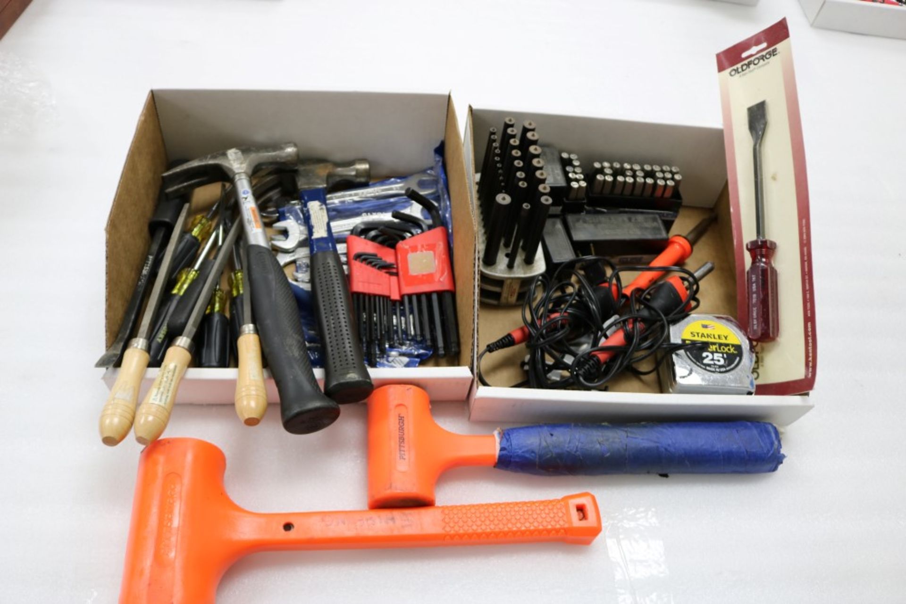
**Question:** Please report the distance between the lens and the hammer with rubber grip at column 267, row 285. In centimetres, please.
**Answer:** The depth is 75.8 cm.

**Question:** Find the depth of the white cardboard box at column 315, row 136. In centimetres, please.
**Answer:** Roughly 92.7 cm.

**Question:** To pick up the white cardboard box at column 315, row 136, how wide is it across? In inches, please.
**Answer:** I'd say 12.3 in.

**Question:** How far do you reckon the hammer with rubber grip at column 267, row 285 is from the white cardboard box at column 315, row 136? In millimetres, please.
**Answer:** The distance is about 233 mm.

